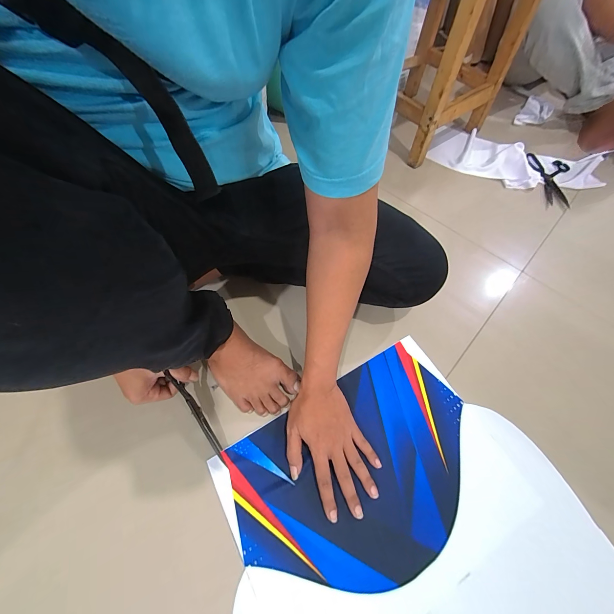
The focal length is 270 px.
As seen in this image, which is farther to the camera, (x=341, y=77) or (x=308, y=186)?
(x=308, y=186)

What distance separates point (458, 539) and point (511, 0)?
149.6 cm

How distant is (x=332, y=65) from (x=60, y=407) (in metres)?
0.623

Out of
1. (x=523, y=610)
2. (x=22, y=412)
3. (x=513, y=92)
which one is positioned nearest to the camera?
(x=523, y=610)

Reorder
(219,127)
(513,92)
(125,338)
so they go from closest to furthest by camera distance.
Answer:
(125,338)
(219,127)
(513,92)

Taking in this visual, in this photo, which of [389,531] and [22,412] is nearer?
[389,531]

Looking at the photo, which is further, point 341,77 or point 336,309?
point 336,309

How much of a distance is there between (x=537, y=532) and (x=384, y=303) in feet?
1.288

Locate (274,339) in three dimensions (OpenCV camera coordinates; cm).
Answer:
(-6.4, 6.3, 53.7)

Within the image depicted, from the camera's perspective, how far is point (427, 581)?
37.5cm

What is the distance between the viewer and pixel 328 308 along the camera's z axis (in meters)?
0.382

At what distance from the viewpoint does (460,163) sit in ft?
2.592

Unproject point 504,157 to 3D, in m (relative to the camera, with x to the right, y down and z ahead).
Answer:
(0.560, -0.423, 0.775)

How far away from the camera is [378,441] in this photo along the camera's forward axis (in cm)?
45.1

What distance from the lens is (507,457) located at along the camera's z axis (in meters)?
0.447

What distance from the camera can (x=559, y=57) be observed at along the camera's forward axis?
2.223 ft

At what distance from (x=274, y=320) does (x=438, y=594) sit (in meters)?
0.472

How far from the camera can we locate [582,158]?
0.808 meters

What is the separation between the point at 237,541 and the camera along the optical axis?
386mm

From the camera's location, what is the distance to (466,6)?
1.679 ft

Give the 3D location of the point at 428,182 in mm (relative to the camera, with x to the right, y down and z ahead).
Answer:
(457, -470, 1028)

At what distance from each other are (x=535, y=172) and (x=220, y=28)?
3.015 ft

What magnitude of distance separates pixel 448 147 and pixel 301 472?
93.0 centimetres
